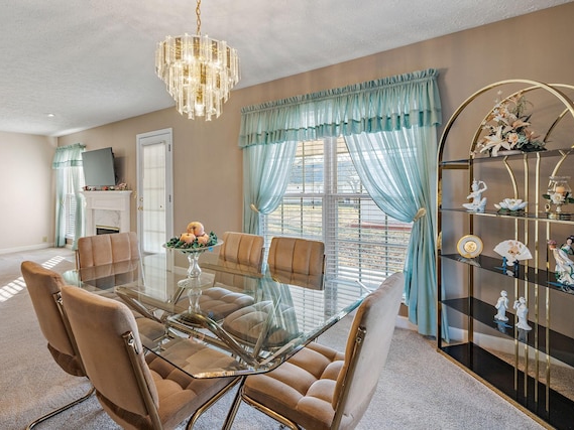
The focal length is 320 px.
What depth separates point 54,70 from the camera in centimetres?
346

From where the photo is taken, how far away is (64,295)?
3.84 ft

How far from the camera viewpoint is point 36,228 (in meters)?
7.29

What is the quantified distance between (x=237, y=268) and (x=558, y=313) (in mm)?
2421

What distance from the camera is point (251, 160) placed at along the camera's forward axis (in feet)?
12.6

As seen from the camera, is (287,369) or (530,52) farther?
(530,52)

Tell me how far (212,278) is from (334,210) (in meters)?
1.58

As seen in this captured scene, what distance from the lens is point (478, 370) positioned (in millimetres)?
2234

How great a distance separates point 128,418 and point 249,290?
3.37ft

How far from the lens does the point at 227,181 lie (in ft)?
13.7

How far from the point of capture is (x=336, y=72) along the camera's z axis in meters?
3.28

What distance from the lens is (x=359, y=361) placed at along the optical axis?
1.11 metres

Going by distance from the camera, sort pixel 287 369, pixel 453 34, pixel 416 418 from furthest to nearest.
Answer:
1. pixel 453 34
2. pixel 416 418
3. pixel 287 369

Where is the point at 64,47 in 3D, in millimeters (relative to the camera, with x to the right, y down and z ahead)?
(-1999, -1502, 2918)

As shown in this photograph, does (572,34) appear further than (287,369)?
Yes

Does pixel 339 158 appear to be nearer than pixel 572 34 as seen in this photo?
No

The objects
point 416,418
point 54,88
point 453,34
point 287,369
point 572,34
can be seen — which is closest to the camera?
point 287,369

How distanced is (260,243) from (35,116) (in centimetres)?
512

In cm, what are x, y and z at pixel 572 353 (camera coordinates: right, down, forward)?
(164, 80, 184)

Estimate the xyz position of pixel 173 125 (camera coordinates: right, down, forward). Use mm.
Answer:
(-1684, -1328, 4794)

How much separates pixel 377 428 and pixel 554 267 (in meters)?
1.72

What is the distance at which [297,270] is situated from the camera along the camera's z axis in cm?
252

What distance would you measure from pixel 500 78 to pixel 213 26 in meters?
2.29
